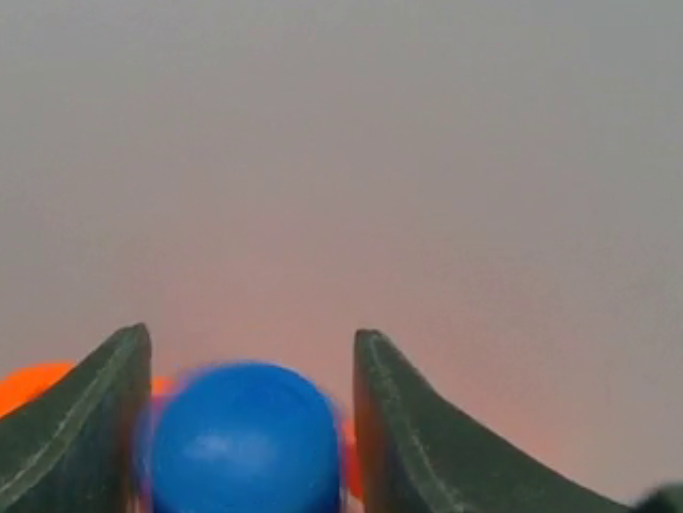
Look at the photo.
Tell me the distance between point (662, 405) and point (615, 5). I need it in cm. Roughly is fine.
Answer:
Roughly 20 cm.
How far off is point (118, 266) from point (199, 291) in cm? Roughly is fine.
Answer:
Roughly 5 cm.
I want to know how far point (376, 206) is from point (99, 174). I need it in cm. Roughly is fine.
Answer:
Roughly 15 cm.
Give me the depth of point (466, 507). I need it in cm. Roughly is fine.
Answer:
Roughly 7 cm.
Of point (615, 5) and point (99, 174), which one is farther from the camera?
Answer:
Point (99, 174).
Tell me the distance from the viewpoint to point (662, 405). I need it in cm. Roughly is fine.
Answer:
Roughly 43 cm.
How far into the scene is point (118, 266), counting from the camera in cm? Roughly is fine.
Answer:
Roughly 46 cm.
